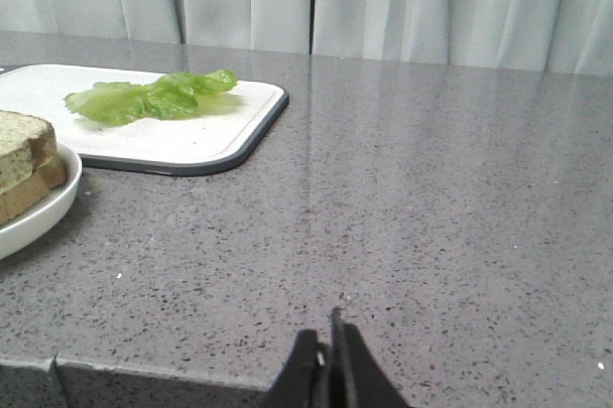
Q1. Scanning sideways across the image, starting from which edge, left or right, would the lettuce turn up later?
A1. right

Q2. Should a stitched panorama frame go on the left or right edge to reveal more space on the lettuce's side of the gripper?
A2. left

